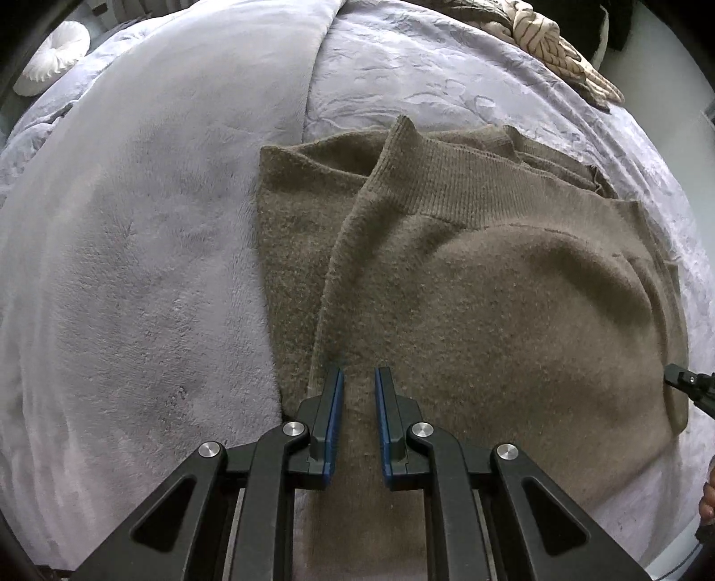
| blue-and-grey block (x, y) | Blue-and-grey block not visible |
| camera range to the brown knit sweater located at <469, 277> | 0.127 meters |
